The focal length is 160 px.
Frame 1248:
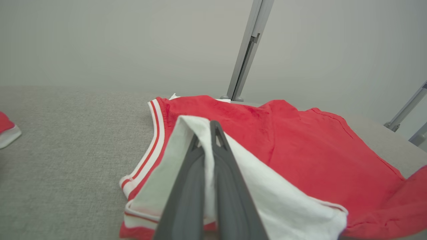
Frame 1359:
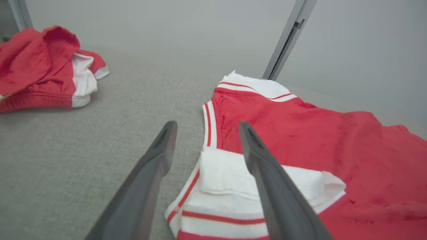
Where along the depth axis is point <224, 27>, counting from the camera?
60.0 centimeters
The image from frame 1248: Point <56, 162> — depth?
17.1 centimeters
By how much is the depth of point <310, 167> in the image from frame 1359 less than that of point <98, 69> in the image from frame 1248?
37.2 centimeters
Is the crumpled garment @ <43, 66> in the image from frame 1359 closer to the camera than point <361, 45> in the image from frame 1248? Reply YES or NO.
YES
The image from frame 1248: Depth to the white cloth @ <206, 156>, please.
7.5 centimeters
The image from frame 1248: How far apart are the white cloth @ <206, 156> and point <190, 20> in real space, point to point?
56.2 centimeters
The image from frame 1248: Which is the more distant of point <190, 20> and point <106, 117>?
point <190, 20>
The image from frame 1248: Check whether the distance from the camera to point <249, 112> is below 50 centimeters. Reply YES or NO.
YES
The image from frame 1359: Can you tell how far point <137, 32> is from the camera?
62.1 centimeters
